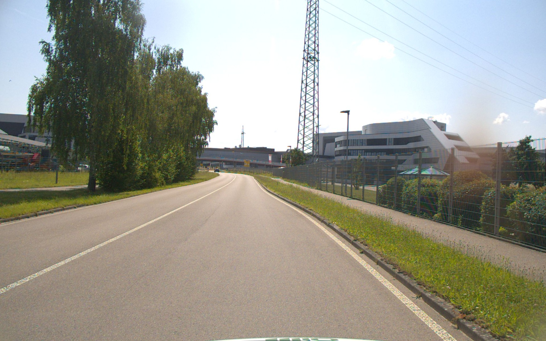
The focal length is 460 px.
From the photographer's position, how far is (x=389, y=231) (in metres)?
9.98

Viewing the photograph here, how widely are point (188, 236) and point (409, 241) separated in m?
4.90

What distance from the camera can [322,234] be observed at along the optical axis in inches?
428

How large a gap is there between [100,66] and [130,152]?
20.8 feet

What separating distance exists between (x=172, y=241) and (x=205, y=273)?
3285 millimetres

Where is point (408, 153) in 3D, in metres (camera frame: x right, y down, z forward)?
(4.81, -0.52, 16.86)

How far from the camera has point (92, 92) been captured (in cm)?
2515

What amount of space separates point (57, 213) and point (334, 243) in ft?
34.4

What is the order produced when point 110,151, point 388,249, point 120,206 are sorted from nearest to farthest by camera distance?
point 388,249 < point 120,206 < point 110,151

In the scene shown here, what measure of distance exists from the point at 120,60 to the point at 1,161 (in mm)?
25859

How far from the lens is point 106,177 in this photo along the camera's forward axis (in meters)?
29.6

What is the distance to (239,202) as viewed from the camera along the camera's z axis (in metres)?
21.4

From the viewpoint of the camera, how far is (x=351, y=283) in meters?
6.31

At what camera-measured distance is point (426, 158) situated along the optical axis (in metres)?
15.2

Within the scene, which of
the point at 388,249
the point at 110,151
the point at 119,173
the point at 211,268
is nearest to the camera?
the point at 211,268

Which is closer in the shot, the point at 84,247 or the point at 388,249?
the point at 388,249

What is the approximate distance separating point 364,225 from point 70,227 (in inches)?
301

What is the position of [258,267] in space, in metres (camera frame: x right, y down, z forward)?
(-0.30, 1.50, 7.28)

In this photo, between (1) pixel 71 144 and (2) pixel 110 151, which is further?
(2) pixel 110 151

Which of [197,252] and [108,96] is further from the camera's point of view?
[108,96]

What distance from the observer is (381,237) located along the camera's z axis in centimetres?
920

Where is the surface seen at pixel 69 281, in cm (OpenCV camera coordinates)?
(-289, 151, 637)

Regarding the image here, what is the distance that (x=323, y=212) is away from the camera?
14.8 meters
